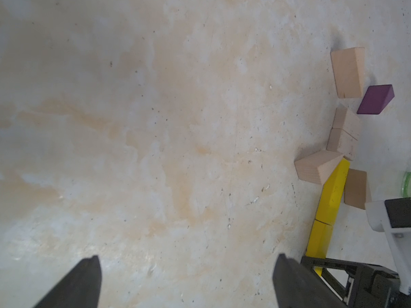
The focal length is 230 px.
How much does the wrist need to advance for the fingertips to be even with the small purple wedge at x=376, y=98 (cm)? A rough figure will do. 28
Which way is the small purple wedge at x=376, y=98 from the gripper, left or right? right
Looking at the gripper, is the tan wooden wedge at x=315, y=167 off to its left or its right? right
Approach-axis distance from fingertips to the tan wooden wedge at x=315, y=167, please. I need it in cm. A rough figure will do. 15
